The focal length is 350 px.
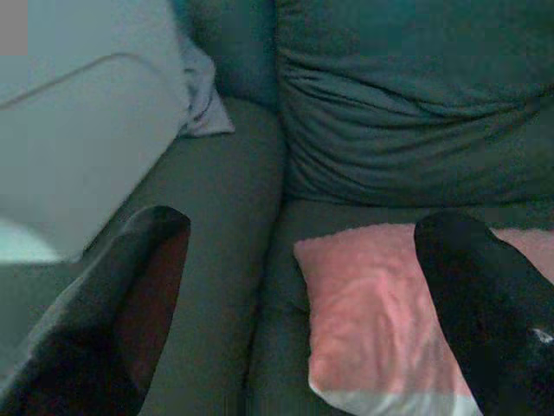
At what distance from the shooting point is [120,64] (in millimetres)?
333

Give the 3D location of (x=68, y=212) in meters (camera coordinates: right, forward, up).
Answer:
(-0.165, 0.271, -0.002)

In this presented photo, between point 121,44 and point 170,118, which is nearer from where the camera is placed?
point 121,44

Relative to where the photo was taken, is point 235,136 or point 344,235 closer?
point 344,235

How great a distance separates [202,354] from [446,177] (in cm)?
46.5

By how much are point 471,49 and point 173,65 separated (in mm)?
413

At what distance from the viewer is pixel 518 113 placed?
1.767 ft

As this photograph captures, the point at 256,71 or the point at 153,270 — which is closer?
the point at 153,270

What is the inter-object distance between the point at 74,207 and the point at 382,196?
0.445m

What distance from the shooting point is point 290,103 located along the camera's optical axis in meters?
0.584

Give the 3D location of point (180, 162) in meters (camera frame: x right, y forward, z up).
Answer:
(-0.117, 0.408, 0.055)

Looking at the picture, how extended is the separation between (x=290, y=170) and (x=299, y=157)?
2.7 centimetres

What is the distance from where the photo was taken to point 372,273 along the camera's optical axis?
0.315m

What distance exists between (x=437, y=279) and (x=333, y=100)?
1.625 ft

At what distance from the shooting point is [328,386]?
26.9 centimetres

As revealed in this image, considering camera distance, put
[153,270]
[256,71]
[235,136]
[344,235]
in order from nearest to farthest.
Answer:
[153,270]
[344,235]
[235,136]
[256,71]

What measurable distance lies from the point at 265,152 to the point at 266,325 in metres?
0.244

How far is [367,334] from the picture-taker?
11.11 inches

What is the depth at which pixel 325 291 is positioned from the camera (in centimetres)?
33.8

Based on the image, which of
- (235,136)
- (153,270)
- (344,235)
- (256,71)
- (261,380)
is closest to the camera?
(153,270)

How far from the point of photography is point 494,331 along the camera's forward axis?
66 millimetres

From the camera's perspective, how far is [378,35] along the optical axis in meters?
0.500

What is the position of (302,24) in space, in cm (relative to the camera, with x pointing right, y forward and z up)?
(3.2, 53.1, 28.1)
